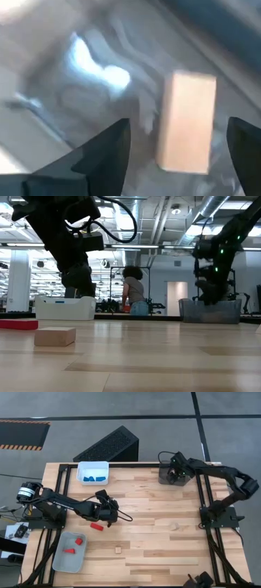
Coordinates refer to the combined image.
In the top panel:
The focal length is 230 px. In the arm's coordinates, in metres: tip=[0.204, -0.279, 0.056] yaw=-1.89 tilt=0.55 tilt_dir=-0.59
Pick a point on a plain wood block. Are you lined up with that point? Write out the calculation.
Plain wood block: at (187, 122)
Spot straight below the gripper: (169, 128)
Gap right in the picture ≈ 0.010 m
Gap up in the picture ≈ 0.003 m
Picture right, in the arm's axes = (cos(yaw), sin(yaw)) = (cos(-1.89), sin(-1.89)) = (-0.314, -0.949)
Picture up, in the arm's axes = (-sin(yaw), cos(yaw)) = (0.949, -0.314)
Move = gap right × picture right + gap up × picture up = 0.010 × (-0.314, -0.949) + 0.003 × (0.949, -0.314) = (0.000, -0.010) m
Goal = tip + move = (0.204, -0.279) + (0.000, -0.010) = (0.204, -0.289) m
Distance to move = √(0.000² + (-0.010)²) = 0.010 m
Lined up (within 0.02 m)? 0.010 < 0.02, so yes
